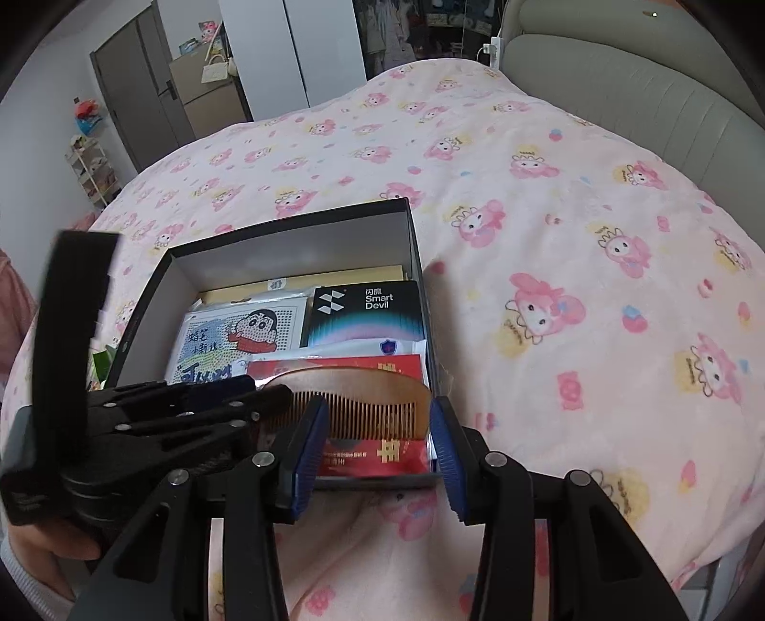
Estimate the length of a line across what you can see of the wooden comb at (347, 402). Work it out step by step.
Physical size ≈ 5.0 cm
Edge pixels: (346, 438), (348, 367)
Size in the image = √((348 - 346)² + (438 - 367)²) = 71 px
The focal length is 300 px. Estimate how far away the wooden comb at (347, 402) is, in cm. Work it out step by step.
Depth = focal length · physical size / size in the image = 300 · 5.0 / 71 = 21.1 cm
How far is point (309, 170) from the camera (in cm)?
54.3
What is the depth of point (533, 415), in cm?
19.9
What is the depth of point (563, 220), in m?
0.293
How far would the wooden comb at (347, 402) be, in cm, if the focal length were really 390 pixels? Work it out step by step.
Depth = focal length · physical size / size in the image = 390 · 5.0 / 71 = 27.5 cm
